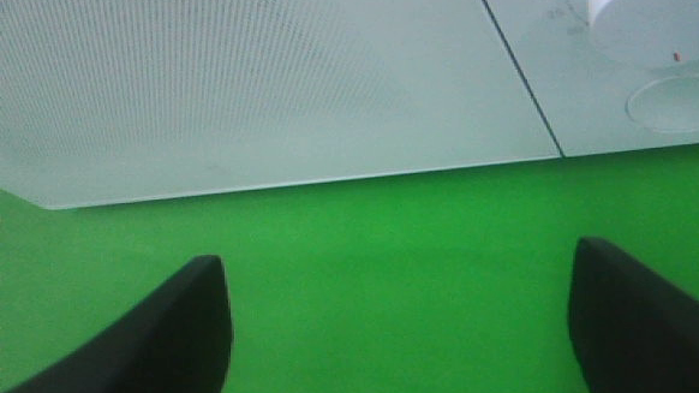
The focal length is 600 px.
1. Which way and how far, horizontally and vertically, to line the fingers up with the round button? Round it.
0.10 meters right and 0.01 meters up
2. I need the approach-axis distance from the fingertips to the round button. Round it.
0.09 meters
